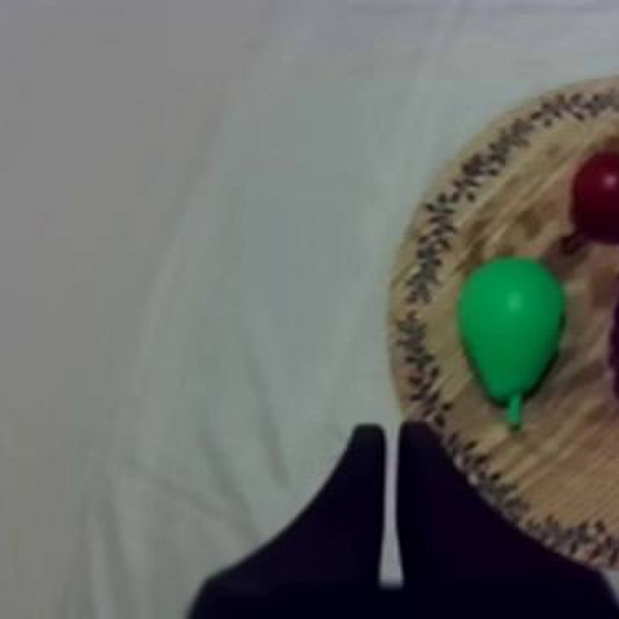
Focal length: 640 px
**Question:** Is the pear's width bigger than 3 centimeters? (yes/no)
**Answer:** Yes

